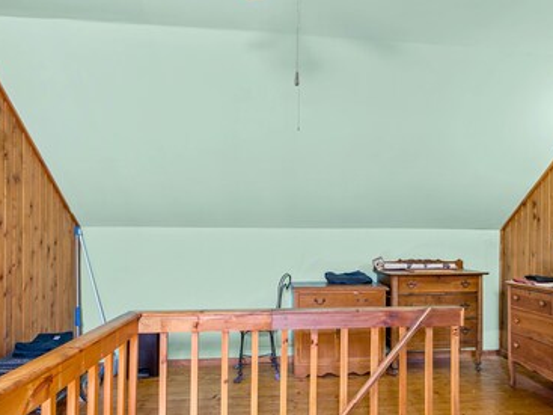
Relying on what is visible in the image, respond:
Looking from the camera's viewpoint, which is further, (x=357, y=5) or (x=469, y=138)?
(x=469, y=138)

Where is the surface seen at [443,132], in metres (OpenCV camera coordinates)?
(1.32, -0.58, 3.10)

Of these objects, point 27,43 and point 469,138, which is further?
point 469,138

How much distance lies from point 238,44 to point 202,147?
0.85 metres

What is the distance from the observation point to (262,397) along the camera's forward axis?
9.46 ft

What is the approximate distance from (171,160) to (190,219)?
73cm

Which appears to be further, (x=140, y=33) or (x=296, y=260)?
(x=296, y=260)

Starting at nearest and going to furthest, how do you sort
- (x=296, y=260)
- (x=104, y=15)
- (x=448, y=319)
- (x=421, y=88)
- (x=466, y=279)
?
(x=448, y=319), (x=104, y=15), (x=421, y=88), (x=466, y=279), (x=296, y=260)

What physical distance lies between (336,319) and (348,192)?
68.5 inches

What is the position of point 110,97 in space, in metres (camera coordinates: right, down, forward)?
(-1.09, -0.72, 2.82)

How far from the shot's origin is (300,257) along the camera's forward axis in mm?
3940

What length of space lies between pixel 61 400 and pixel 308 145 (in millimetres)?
2542

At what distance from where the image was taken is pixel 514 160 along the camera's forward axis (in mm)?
3323

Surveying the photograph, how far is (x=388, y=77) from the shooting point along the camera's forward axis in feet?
9.08

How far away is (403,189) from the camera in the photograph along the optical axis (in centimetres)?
351

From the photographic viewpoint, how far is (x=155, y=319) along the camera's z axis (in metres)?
1.93

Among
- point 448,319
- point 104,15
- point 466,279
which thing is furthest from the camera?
point 466,279

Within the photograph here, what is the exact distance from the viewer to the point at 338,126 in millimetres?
3041

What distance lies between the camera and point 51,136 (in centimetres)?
306

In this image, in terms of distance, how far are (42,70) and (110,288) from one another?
6.47 ft

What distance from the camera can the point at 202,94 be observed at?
2.82m

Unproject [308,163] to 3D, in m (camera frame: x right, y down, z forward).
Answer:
(0.27, -0.34, 3.30)

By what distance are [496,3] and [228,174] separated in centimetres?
213
